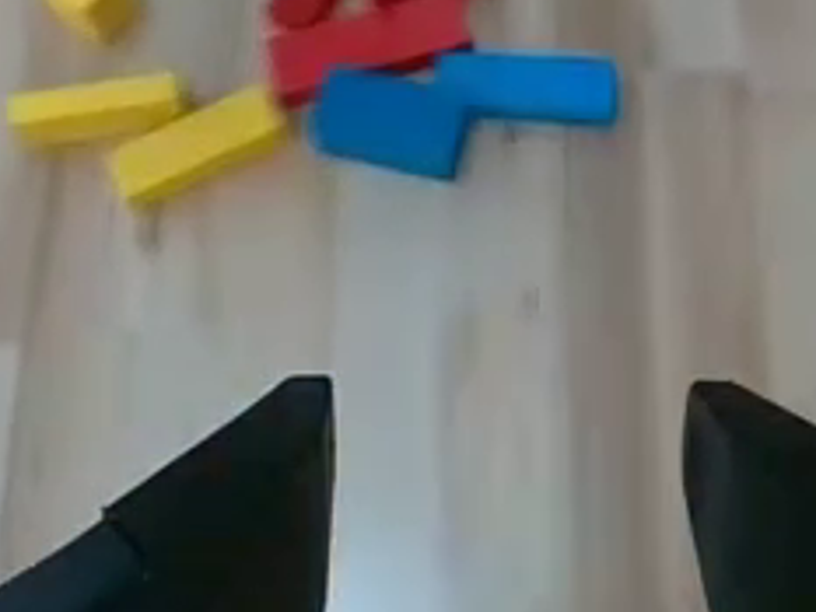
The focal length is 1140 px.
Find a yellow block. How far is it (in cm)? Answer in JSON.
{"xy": [225, 134], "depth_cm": 48.3}
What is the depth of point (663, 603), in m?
0.418
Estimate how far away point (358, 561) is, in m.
0.433
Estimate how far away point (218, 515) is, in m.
0.074
